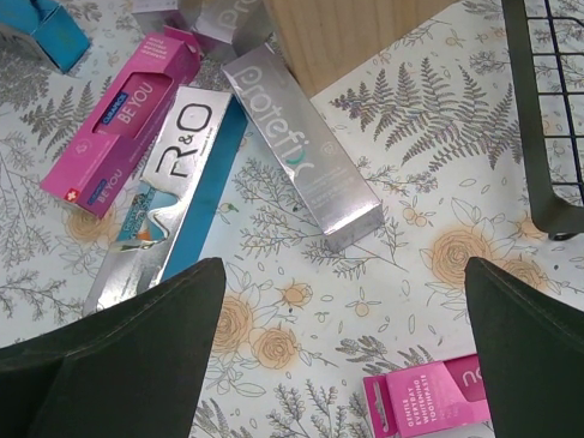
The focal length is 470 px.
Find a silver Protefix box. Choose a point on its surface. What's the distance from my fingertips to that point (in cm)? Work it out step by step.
Where the fingertips would meet: at (342, 268), depth ~ 14.9 cm
Silver Protefix box: at (337, 196), depth ~ 31.4 cm
Forward = object depth - fingertip depth = 31.4 - 14.9 = 16.5 cm
Right of the fingertips ~ -0.5 cm
Down from the fingertips ~ -2.7 cm
Distance = sqrt(forward**2 + right**2 + down**2) = sqrt(16.5**2 + (-0.5)**2 + (-2.7)**2) = 16.7 cm
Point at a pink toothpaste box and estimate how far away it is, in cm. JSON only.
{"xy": [113, 139], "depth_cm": 36.2}
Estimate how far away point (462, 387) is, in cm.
27.0
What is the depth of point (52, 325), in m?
0.346
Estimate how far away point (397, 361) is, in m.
0.307
